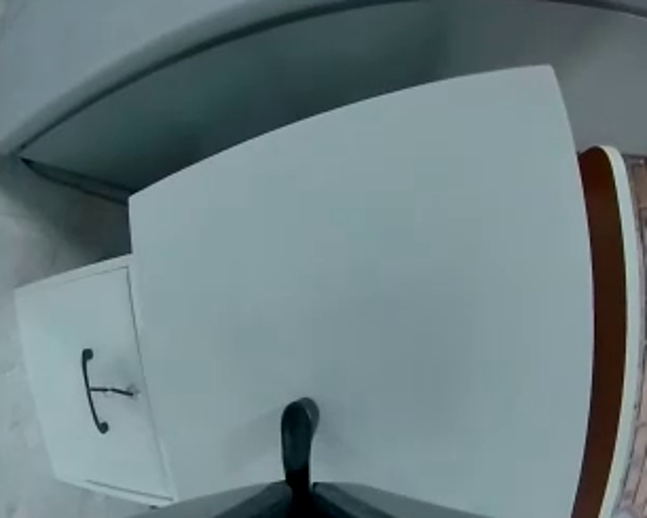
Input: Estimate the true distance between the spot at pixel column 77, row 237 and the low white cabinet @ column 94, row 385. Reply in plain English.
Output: The real-world distance between the spot at pixel column 77, row 237 and the low white cabinet @ column 94, row 385 is approximately 14.1 inches.
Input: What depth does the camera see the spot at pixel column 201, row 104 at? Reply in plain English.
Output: The scene depth at the spot at pixel column 201, row 104 is 18.2 inches.
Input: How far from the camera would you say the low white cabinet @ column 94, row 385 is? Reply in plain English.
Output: The low white cabinet @ column 94, row 385 has a depth from the camera of 14.2 inches.
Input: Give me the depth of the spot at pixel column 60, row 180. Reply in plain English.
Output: The camera is separated from the spot at pixel column 60, row 180 by 21.1 inches.
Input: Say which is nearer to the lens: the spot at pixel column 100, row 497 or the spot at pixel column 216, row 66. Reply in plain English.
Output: Out of the spot at pixel column 100, row 497 and the spot at pixel column 216, row 66, closest to the camera is the spot at pixel column 216, row 66.
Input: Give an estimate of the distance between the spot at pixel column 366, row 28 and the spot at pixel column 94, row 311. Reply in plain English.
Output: The spot at pixel column 366, row 28 and the spot at pixel column 94, row 311 are 19.3 inches apart.
